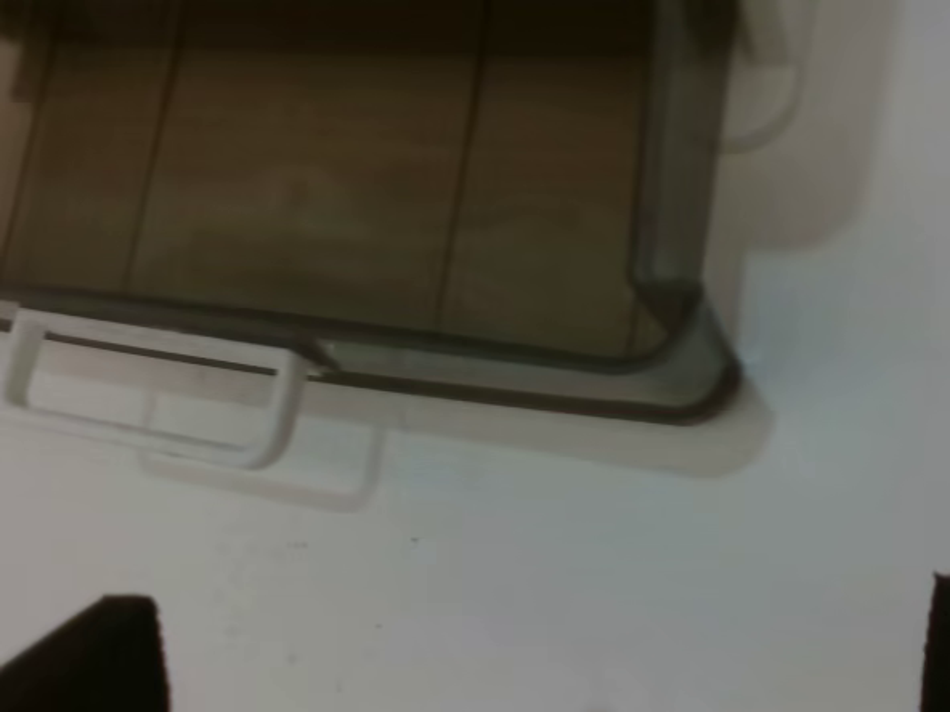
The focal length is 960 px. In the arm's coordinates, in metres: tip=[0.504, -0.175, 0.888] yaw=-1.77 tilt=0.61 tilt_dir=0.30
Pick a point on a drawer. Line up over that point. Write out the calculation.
Drawer: pixel (403, 178)
Where the gripper would land: (718, 572)
Offset right in the image ≈ -0.106 m
Offset up in the image ≈ 0.137 m
Image right, in the arm's axes = (cos(yaw), sin(yaw)) = (cos(-1.77), sin(-1.77)) = (-0.198, -0.980)
Image up, in the arm's axes = (-sin(yaw), cos(yaw)) = (0.980, -0.198)
Move = offset right × image right + offset up × image up = -0.106 × (-0.198, -0.980) + 0.137 × (0.980, -0.198) = (0.155, 0.077) m
Target = tip + move = (0.504, -0.175) + (0.155, 0.077) = (0.659, -0.098) m
Distance to move = √(0.155² + 0.077²) = 0.173 m
Already lined up (within 0.02 m)? 0.173 ≥ 0.02, so no
